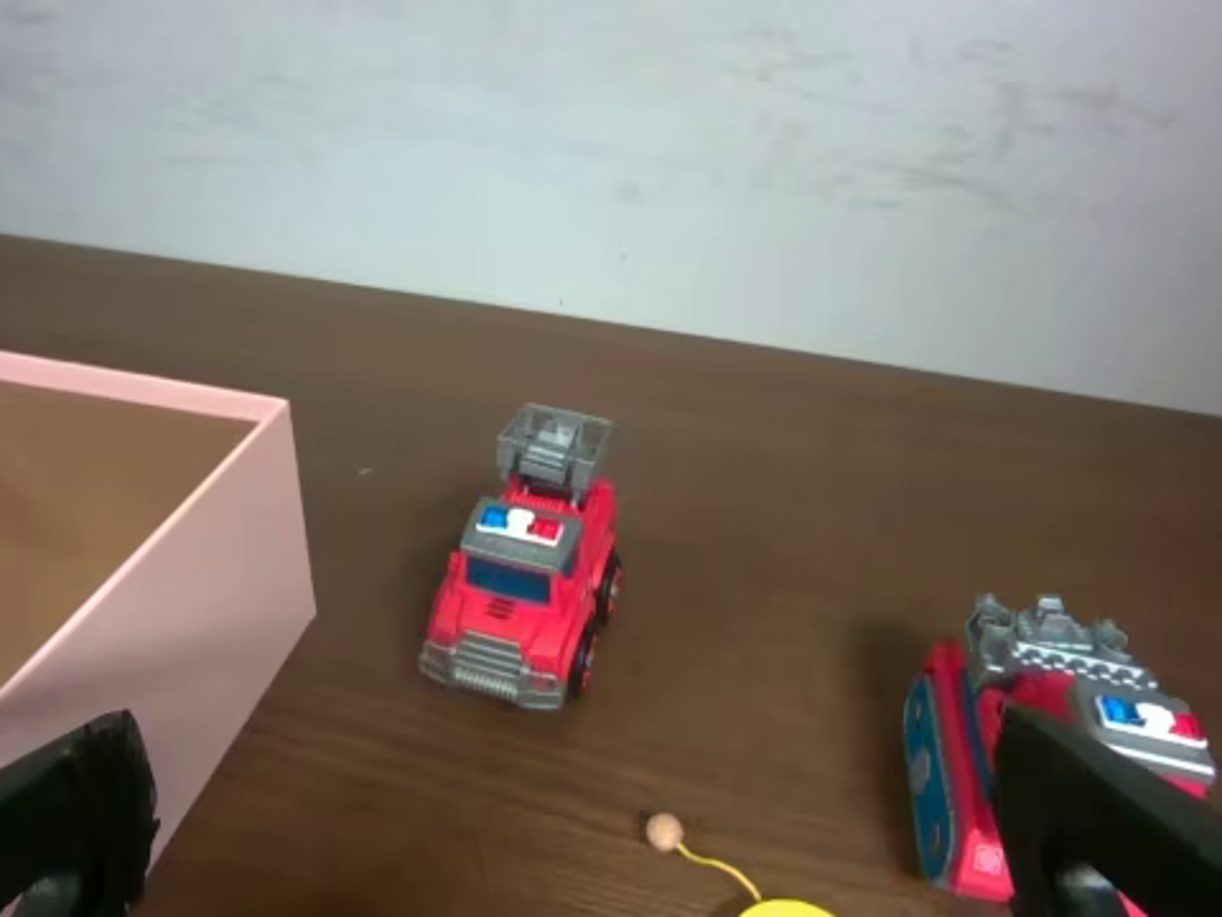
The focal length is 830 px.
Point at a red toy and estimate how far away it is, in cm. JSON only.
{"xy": [525, 599], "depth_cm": 30.0}
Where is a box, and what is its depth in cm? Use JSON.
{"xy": [29, 551], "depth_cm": 35.7}
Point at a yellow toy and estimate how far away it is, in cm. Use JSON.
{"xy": [668, 836], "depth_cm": 26.8}
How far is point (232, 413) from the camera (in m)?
0.296
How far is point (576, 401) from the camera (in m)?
0.522
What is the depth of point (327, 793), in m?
0.281
